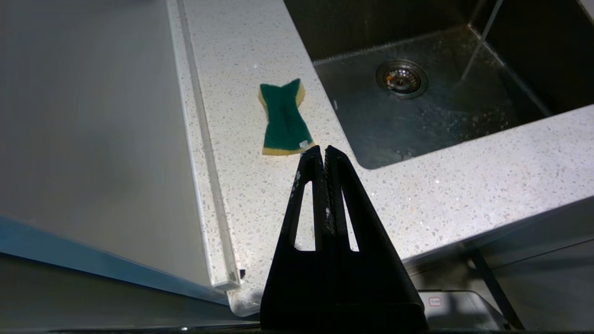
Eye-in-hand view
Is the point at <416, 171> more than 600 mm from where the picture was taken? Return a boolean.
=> False
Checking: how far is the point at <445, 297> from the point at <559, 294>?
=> It comes to 258 mm.
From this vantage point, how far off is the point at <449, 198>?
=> 320 mm or so.
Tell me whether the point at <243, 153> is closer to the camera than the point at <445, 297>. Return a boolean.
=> True
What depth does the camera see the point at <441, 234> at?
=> It's about 302 mm away.
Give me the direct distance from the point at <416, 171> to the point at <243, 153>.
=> They're about 205 mm apart.
